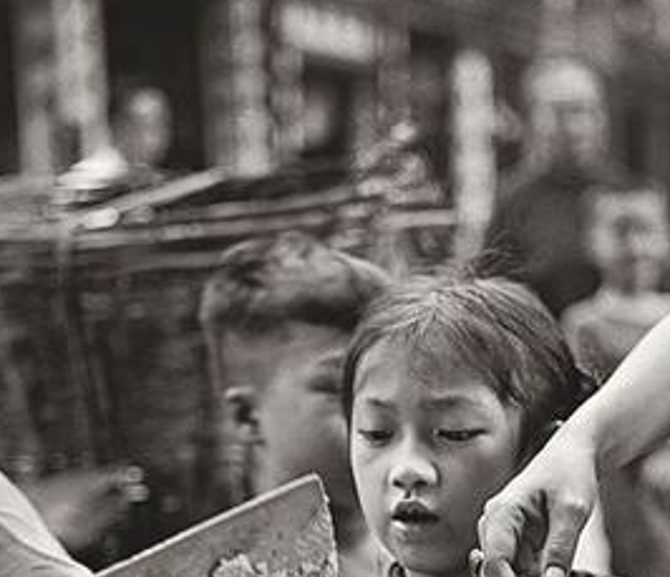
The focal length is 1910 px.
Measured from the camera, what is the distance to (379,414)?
2.64m

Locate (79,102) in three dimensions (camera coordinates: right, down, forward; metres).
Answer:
(-1.50, -1.09, 11.39)

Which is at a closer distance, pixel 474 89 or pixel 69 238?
pixel 69 238

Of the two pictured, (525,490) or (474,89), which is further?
(474,89)

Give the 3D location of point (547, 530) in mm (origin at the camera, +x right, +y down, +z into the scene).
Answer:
(255, 289, 2273)

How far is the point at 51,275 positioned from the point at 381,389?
1.58 meters

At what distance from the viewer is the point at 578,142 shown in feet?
23.4

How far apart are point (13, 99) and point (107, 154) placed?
4.56 metres

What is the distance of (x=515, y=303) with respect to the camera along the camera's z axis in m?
2.78

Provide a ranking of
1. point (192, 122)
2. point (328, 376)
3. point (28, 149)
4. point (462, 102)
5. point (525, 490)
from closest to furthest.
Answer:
point (525, 490) → point (328, 376) → point (28, 149) → point (192, 122) → point (462, 102)

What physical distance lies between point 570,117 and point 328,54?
8302mm

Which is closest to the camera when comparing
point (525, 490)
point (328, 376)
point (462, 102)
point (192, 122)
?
point (525, 490)

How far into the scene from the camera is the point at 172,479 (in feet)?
13.8

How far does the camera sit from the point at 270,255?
151 inches

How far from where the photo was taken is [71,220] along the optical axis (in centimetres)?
417

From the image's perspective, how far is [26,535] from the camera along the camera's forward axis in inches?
98.0

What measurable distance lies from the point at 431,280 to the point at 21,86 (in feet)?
29.5

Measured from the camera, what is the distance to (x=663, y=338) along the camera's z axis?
268 cm

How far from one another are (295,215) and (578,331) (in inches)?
75.0

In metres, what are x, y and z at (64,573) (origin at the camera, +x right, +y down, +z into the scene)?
(-0.35, 0.36, 2.44)

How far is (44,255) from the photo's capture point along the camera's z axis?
4065 mm

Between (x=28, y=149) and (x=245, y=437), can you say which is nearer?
(x=245, y=437)

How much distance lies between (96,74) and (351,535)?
8172mm
